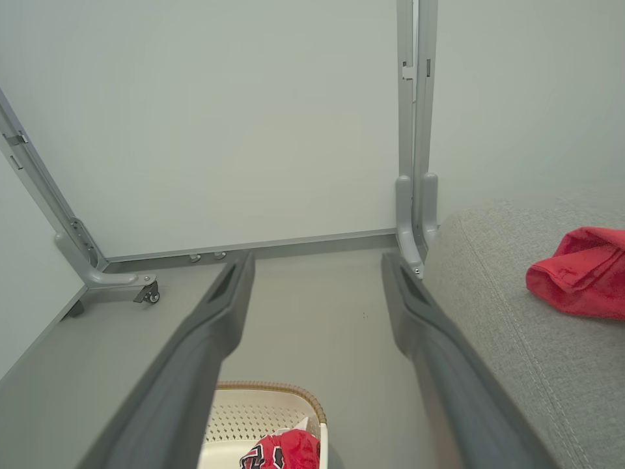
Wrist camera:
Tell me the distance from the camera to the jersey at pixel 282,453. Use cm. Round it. ~44 centimeters
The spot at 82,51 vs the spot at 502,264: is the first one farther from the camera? Yes
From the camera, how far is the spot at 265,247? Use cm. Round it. ~106 centimeters
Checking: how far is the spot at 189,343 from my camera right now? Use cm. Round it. ~7 centimeters
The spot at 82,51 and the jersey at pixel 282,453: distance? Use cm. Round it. ~90 centimeters
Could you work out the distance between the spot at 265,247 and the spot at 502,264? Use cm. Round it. ~79 centimeters
